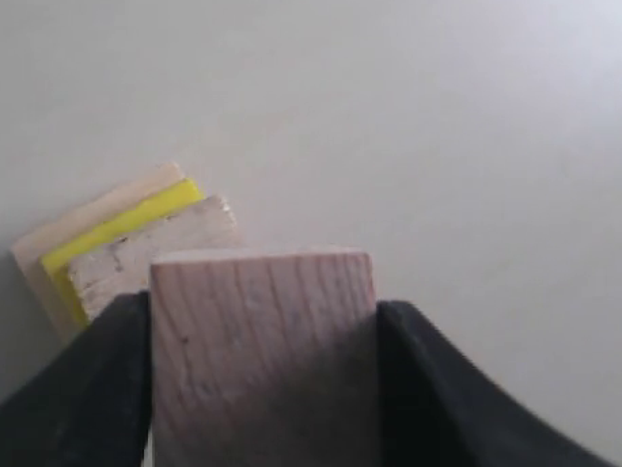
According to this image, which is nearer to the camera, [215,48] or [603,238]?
[215,48]

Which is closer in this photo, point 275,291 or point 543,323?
point 275,291

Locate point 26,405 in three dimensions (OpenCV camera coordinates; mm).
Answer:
(-34, 20, 80)

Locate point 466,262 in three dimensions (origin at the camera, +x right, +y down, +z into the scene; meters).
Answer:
(0.101, 0.018, 0.450)

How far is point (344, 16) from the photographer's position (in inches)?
16.56

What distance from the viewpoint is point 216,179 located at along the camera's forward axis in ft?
1.28

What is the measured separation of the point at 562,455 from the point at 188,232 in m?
0.13

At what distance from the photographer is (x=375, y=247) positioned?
0.43 m

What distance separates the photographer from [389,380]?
11.0 cm

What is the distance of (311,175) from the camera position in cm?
41.1

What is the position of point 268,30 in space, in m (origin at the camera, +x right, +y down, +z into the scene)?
(-0.026, -0.125, 0.402)

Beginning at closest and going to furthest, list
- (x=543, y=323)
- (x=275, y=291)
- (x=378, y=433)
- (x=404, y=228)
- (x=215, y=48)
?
1. (x=378, y=433)
2. (x=275, y=291)
3. (x=215, y=48)
4. (x=404, y=228)
5. (x=543, y=323)

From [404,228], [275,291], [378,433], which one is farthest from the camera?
[404,228]

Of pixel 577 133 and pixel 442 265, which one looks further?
pixel 577 133

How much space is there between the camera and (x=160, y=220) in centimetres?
19.2

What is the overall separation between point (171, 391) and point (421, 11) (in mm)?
388

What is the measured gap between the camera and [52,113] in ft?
1.17

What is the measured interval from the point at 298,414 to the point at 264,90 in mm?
338

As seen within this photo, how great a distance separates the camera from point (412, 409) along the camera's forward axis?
99mm

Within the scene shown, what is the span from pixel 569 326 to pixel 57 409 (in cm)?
45.0

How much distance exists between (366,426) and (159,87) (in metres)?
0.33

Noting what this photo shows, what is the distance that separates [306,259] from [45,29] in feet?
1.00

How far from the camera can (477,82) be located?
1.495 ft
